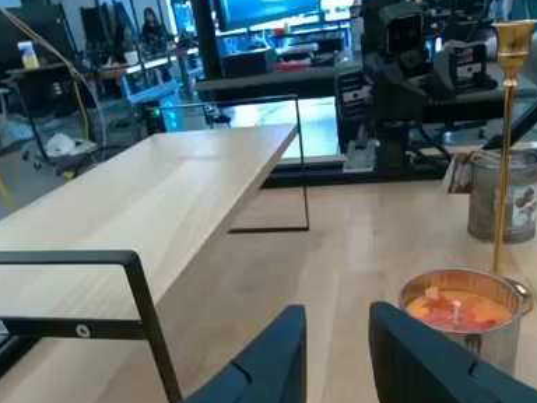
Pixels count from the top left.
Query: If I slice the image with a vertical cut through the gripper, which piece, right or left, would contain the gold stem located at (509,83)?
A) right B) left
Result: A
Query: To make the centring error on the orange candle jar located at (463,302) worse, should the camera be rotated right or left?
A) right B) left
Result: B
